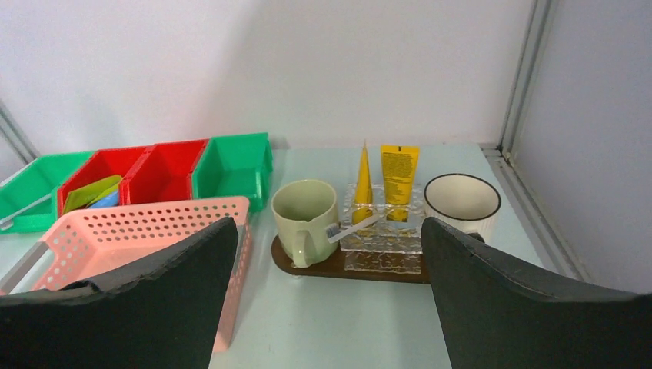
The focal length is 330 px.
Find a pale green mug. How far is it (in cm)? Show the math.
Location: (304, 201)
Endpoints: (298, 180), (319, 261)
Size in the image = sqrt((319 - 298)^2 + (261 - 180)^2) = 84 px
Physical size: about 11.6 cm
Depth = focal length * physical size / size in the image = 330 * 11.6 / 84 = 45.6 cm
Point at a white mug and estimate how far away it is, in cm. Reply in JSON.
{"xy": [463, 199], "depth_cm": 43.7}
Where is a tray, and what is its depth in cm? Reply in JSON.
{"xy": [331, 268], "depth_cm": 45.3}
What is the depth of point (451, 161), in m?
0.68
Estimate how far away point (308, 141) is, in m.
0.80
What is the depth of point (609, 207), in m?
0.45
